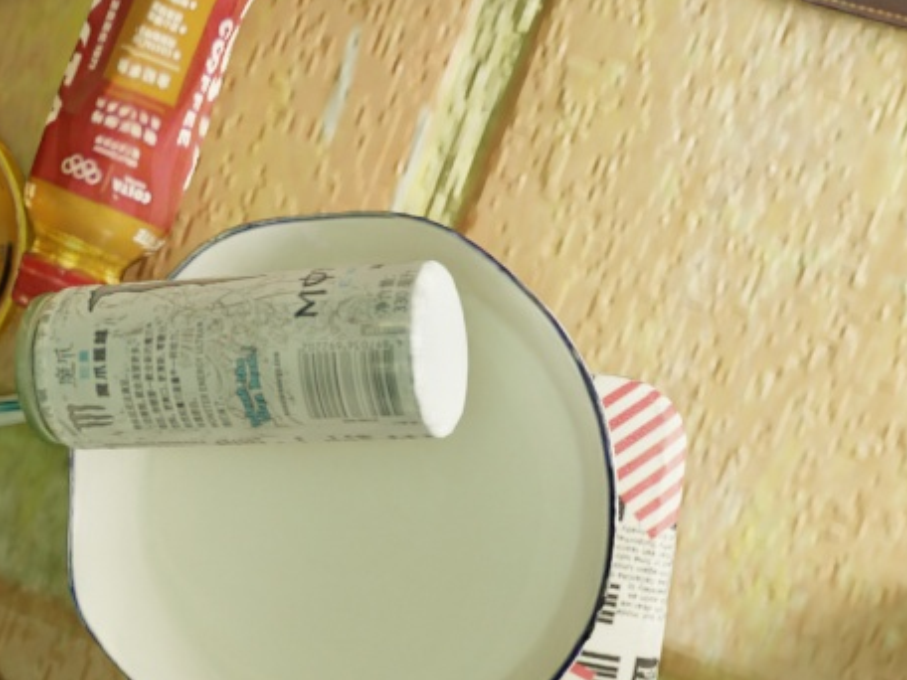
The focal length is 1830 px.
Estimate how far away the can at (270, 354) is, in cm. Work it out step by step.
Opposite edges: (17, 374), (467, 346)
Actual size ≈ 15.2 cm
Size in pixels = √((467 − 17)² + (374 − 346)²) = 451 px
Depth = focal length × actual size ÷ size in pixels = 1830 × 15.2 ÷ 451 = 61.7 cm
